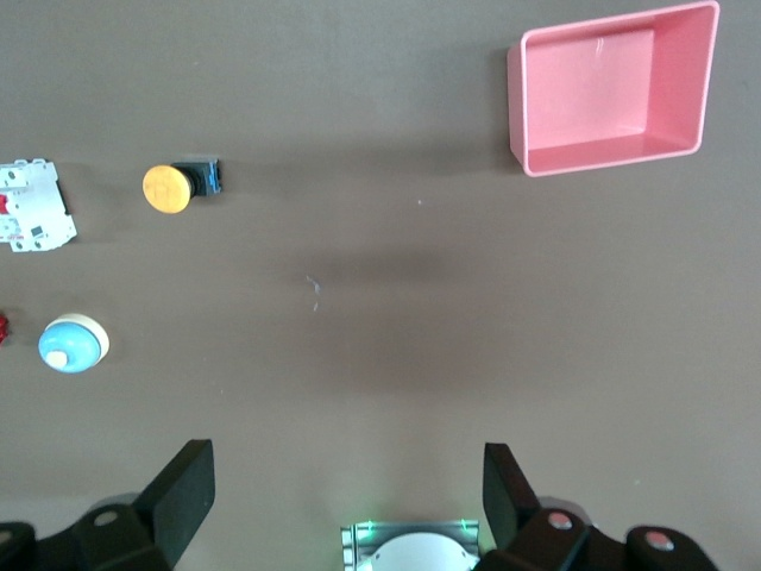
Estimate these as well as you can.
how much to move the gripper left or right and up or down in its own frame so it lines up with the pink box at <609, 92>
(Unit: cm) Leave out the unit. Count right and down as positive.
(+22.1, -20.8)
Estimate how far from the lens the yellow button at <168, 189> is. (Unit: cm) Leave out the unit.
37.2
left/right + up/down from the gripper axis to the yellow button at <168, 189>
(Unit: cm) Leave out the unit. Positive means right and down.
(-16.2, -11.4)
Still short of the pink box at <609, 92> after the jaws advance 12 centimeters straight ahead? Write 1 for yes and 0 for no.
1
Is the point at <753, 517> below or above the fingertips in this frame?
below
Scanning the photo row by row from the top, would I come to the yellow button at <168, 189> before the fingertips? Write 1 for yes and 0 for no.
1
